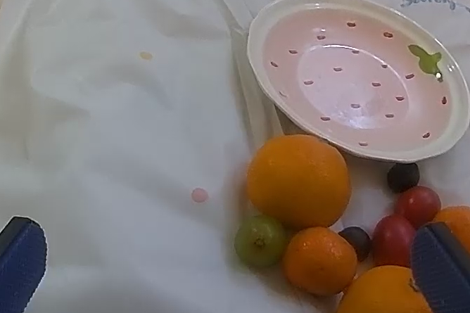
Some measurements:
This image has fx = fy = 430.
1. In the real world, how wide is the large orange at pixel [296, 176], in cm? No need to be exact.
6 cm
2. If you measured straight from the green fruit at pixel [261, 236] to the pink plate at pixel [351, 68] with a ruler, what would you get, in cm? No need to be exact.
20 cm
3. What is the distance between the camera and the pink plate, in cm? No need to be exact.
38 cm
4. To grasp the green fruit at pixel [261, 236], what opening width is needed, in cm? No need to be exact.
3 cm
